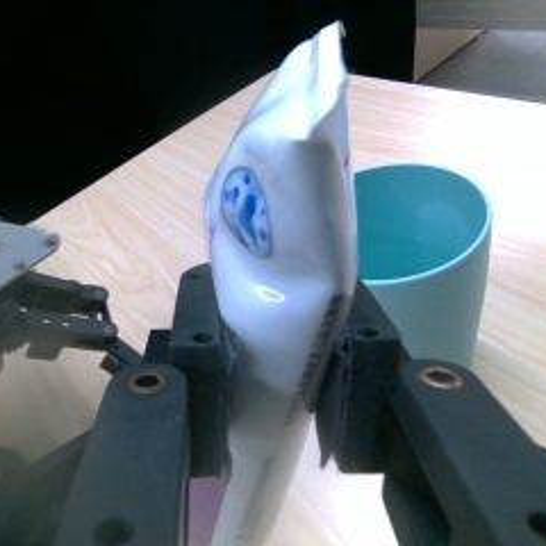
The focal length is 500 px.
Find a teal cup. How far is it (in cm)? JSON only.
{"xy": [424, 210], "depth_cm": 25.6}
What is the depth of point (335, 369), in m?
0.084
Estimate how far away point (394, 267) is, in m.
0.288
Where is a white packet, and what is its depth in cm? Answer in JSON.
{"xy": [278, 201], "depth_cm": 7.1}
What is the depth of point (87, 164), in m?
1.010
